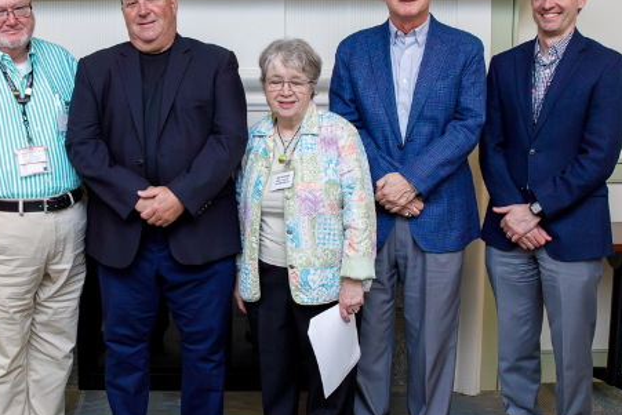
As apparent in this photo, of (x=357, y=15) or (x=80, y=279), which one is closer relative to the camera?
(x=80, y=279)

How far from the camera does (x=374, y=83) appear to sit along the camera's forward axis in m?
2.44

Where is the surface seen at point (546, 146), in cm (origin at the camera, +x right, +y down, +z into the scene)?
(75, -20, 245)

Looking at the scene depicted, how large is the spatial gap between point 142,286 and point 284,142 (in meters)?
0.68

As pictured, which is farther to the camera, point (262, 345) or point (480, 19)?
point (480, 19)

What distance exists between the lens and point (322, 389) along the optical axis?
7.75ft

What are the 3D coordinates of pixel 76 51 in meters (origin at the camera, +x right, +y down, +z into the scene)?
(-1.00, -0.67, 2.93)

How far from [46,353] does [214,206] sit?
0.83 meters

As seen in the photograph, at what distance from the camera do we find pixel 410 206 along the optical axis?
7.89 ft

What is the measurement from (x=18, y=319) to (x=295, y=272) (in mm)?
960

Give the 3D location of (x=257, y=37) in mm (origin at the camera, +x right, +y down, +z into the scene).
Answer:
(-230, -717, 2984)

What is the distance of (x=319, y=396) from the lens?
7.79 ft

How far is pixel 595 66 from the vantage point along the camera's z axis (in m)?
2.40

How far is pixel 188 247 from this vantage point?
7.49 ft

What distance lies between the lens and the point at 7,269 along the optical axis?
2.25 meters

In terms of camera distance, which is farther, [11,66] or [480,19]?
[480,19]

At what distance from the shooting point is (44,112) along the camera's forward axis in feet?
7.42

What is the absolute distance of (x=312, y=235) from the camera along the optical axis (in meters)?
2.20

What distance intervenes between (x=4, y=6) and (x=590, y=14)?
2.47m

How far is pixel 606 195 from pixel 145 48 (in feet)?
5.22

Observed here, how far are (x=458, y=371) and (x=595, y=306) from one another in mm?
922
